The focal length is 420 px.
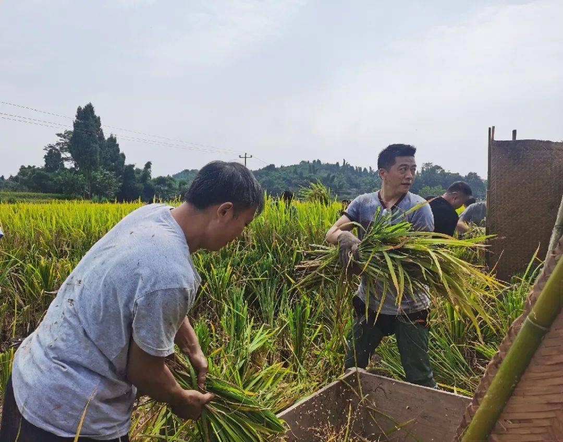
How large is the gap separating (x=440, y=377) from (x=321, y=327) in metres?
0.96

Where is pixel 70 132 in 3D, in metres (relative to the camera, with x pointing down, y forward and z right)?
(-9.66, 45.59, -23.04)

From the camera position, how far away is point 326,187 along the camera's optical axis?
9133mm

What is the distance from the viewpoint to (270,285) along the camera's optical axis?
165 inches

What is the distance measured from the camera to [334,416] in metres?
1.98

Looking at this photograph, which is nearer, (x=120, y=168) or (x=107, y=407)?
(x=107, y=407)

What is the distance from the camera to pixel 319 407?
1907mm

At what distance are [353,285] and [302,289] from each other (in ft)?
1.95

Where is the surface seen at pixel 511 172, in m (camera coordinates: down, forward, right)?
(-0.49, 4.28, 2.35)

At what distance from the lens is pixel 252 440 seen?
5.07ft

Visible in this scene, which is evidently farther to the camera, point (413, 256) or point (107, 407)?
point (413, 256)

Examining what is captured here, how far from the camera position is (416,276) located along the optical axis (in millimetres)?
2117

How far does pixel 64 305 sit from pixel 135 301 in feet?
0.94

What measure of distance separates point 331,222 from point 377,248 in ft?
9.11

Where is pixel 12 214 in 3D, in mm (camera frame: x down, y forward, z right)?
(-94, 6305, -4049)

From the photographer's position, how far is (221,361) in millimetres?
2186

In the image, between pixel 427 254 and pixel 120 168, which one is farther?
pixel 120 168

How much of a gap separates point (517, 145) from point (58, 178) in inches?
1657

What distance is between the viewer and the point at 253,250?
4.69 meters

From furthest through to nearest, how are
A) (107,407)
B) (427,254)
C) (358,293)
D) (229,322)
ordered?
(229,322)
(358,293)
(427,254)
(107,407)

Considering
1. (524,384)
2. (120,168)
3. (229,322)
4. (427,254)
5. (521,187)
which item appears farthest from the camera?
(120,168)

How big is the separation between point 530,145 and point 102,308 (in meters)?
4.44

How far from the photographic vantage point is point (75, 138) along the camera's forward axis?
40.7 meters
